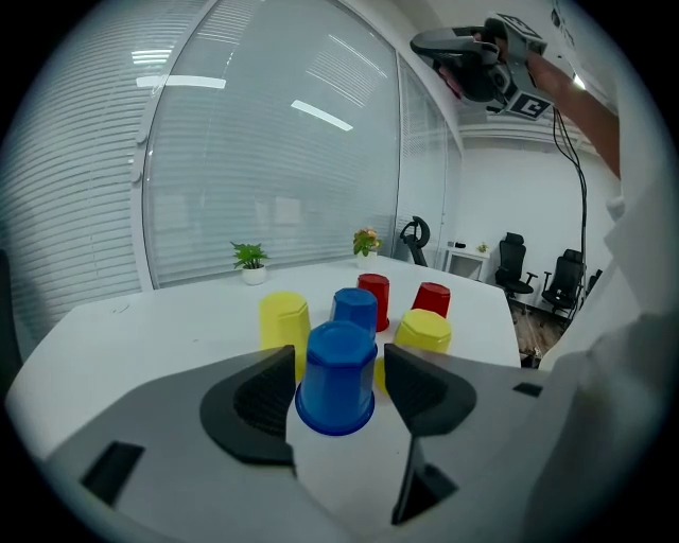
depth of the point at [247, 158] - 0.362 m
depth reading for the yellow cup at [283, 321] - 0.134 m
the point at [467, 163] distance from lens - 2.060 m
the point at [282, 152] distance from lens - 0.421 m
camera-to-point at [237, 245] distance - 0.341 m
the point at [265, 157] distance to camera - 0.394 m
nearest pick (the point at [201, 188], the point at [381, 317]) - the point at [381, 317]
